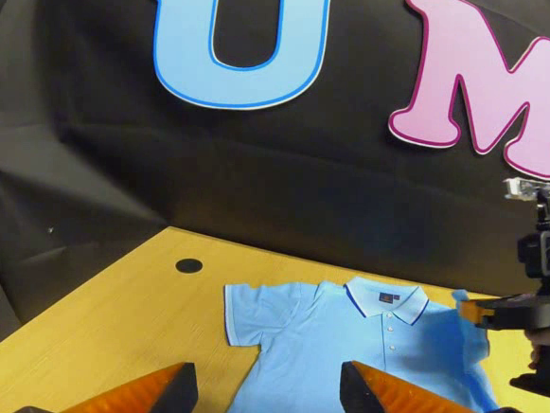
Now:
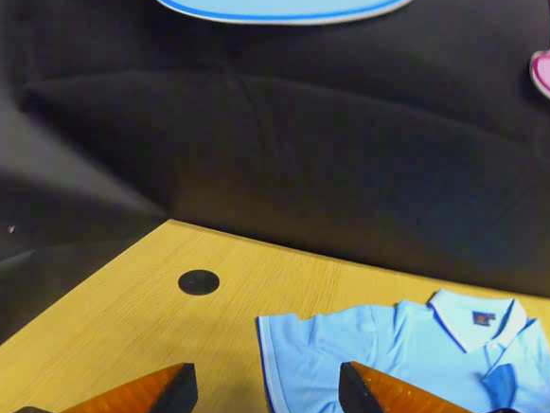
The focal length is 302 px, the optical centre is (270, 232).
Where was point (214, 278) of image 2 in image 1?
[199, 264]
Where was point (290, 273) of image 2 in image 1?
[248, 262]
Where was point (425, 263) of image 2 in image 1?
[344, 258]
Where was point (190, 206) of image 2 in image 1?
[184, 217]
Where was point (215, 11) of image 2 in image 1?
[198, 99]
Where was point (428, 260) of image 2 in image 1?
[346, 256]
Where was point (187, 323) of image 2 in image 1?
[177, 291]
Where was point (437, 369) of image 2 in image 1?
[342, 326]
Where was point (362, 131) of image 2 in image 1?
[286, 172]
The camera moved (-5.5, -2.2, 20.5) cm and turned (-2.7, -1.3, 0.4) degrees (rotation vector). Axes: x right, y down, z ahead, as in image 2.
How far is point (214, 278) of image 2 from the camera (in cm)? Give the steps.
Same point in image 1: (199, 264)
Lens distortion: too large to triangulate
Depth by eye ~ 36.5 cm
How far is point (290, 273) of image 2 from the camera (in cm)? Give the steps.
Same point in image 1: (248, 262)
Lens distortion: too large to triangulate
Depth by eye ~ 39.0 cm
